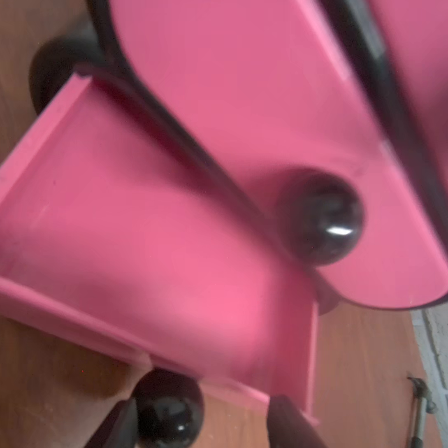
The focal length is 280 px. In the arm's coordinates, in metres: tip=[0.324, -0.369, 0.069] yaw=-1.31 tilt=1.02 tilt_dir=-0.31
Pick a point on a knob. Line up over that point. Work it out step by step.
Knob: at (169, 415)
Where the gripper would land: (202, 400)
Error right in the picture: about -0.012 m
Error up in the picture: about -0.003 m
Picture right, in the arm's axes = (cos(yaw), sin(yaw)) = (cos(-1.31), sin(-1.31)) = (0.258, -0.966)
Picture up, in the arm's axes = (-sin(yaw), cos(yaw)) = (0.966, 0.258)
Move = error right * picture right + error up * picture up = -0.012 * (0.258, -0.966) + (-0.003) * (0.966, 0.258) = (-0.006, 0.011) m
New position = tip + move = (0.324, -0.369) + (-0.006, 0.011) = (0.318, -0.358) m
Length of the move = sqrt((-0.006)^2 + 0.011^2) = 0.013 m
Lined up to begin with (within 0.02 m)? 0.013 < 0.02, so yes
